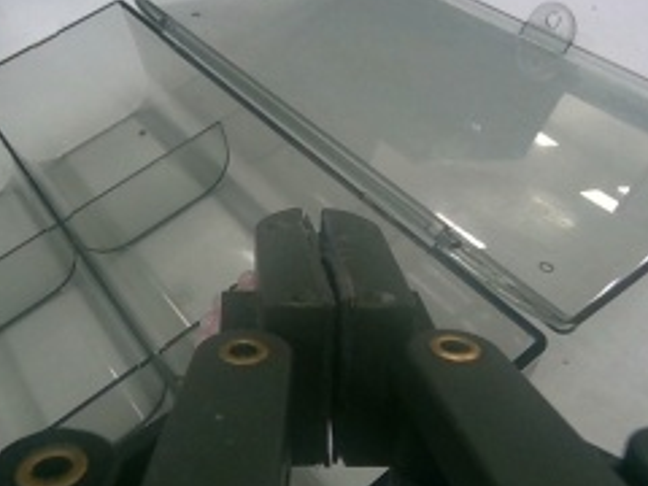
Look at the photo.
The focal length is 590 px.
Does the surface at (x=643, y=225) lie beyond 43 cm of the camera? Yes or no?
no
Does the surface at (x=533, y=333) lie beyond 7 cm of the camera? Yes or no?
yes
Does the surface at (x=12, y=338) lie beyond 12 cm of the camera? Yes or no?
yes
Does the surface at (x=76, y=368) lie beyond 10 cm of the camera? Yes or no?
yes
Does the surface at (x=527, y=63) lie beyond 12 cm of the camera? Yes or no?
yes
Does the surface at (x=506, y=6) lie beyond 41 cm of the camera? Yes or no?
no
